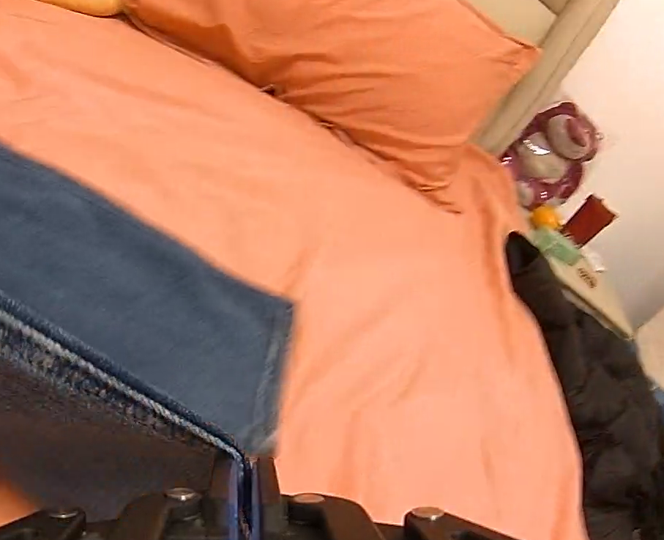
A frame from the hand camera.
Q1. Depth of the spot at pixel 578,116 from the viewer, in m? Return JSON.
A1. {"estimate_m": 1.139}

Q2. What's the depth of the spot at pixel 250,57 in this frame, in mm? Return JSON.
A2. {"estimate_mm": 766}

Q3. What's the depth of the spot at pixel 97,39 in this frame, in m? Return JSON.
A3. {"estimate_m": 0.651}

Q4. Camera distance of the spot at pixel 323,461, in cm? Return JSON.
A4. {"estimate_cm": 40.2}

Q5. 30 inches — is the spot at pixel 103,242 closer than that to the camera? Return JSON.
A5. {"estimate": true}

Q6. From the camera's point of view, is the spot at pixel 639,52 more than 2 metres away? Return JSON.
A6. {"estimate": false}

